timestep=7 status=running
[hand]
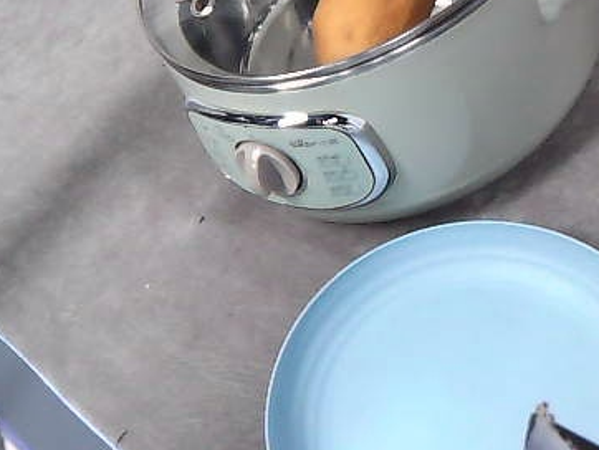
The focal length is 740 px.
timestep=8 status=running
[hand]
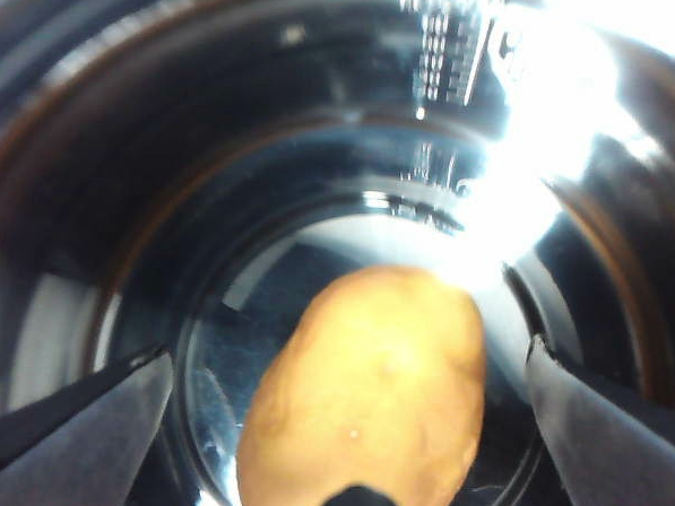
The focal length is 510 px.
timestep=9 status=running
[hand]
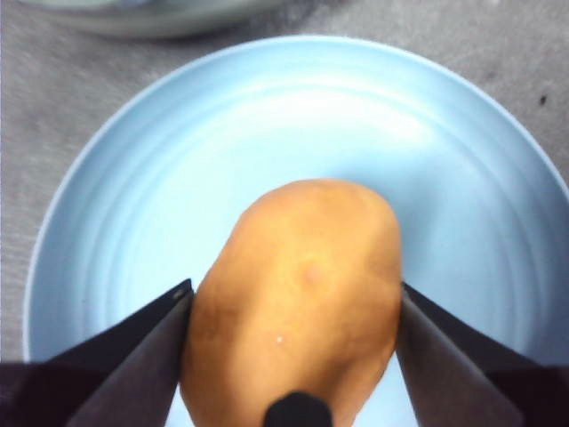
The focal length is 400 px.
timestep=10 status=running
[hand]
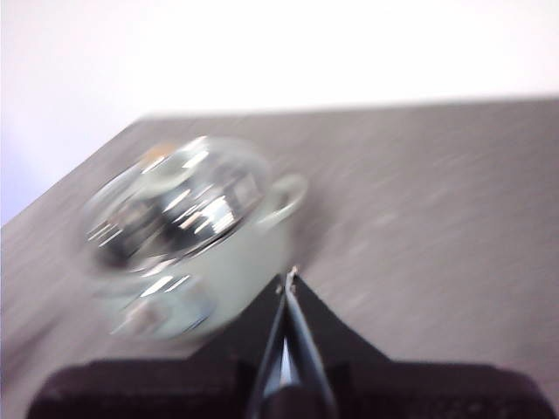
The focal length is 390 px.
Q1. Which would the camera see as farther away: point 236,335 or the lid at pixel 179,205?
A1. The lid at pixel 179,205, I'd say.

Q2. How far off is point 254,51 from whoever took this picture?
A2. The depth is 840 mm.

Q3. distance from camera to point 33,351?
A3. About 529 mm.

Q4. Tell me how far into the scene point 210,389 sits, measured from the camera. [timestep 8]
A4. About 194 mm from the camera.

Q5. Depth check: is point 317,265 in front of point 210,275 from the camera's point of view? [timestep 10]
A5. no

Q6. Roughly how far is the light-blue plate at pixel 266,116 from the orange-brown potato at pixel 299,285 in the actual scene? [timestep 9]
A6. Roughly 96 mm in a straight line.

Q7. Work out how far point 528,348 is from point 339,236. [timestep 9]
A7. 93 mm or so.

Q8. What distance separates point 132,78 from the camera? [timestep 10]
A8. Estimated at 1003 mm.

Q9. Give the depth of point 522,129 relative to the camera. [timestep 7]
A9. About 401 mm from the camera.

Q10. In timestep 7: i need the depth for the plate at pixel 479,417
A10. Approximately 368 mm.

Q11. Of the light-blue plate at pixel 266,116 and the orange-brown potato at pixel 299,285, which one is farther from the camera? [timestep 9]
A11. The farther one is the light-blue plate.

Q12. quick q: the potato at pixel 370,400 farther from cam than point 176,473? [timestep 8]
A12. no

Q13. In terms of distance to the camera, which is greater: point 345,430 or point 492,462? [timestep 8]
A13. It's point 492,462.

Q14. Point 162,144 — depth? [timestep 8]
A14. The depth is 156 mm.

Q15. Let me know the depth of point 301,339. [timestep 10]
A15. Estimated at 98 mm.

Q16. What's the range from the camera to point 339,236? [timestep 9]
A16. Estimated at 110 mm.

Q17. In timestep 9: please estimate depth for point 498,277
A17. Approximately 155 mm.

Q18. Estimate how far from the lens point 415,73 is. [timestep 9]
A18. Looks like 159 mm.

